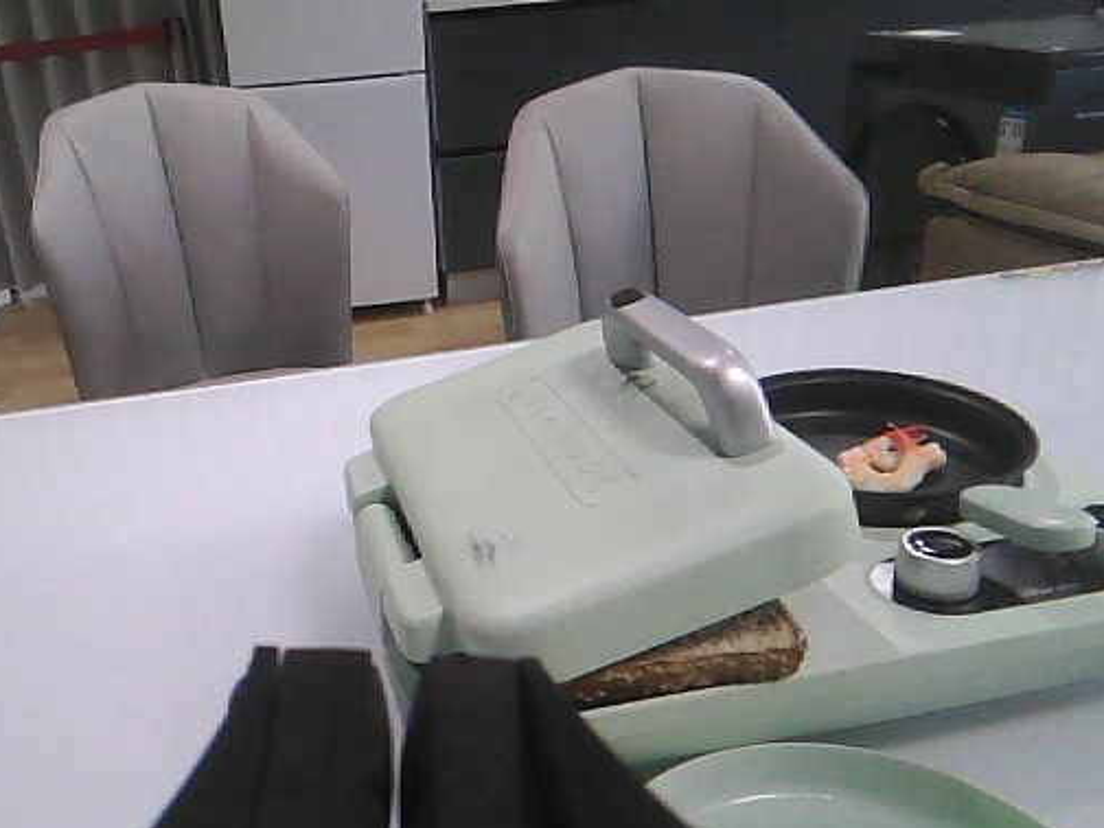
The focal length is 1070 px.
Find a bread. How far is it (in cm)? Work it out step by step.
Location: (761, 645)
Edges: (608, 704), (800, 630)
Apparent size = √((800 − 608)² + (704 − 630)²) = 206 px
True size ≈ 8.1 cm
Distance = focal length × true size ÷ apparent size = 1070 × 8.1 ÷ 206 = 42.1 cm
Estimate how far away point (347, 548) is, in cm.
66.7
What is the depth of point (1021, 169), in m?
1.747
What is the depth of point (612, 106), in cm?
143.9
